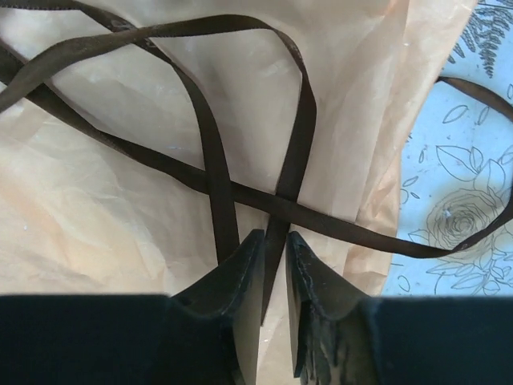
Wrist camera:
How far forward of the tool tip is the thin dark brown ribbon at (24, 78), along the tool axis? 3.9 centimetres
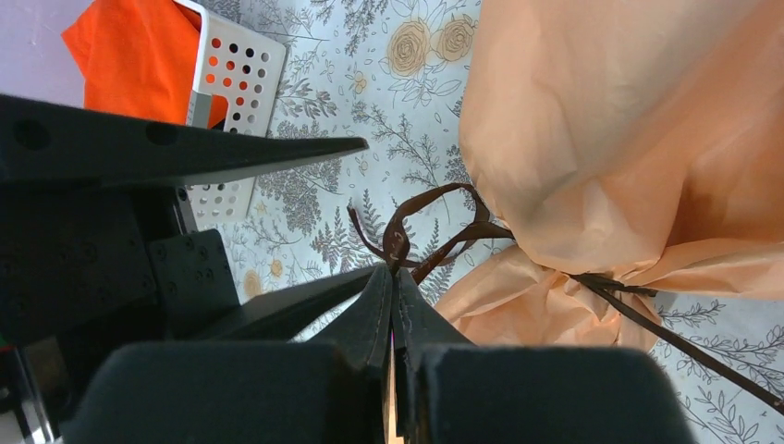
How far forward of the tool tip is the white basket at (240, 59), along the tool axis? 25.5 centimetres
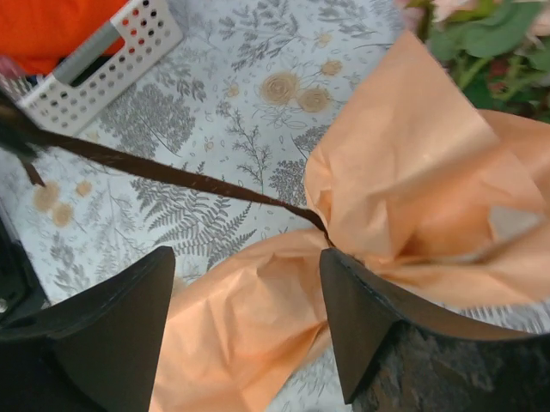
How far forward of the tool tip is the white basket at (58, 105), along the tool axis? 26.9 centimetres
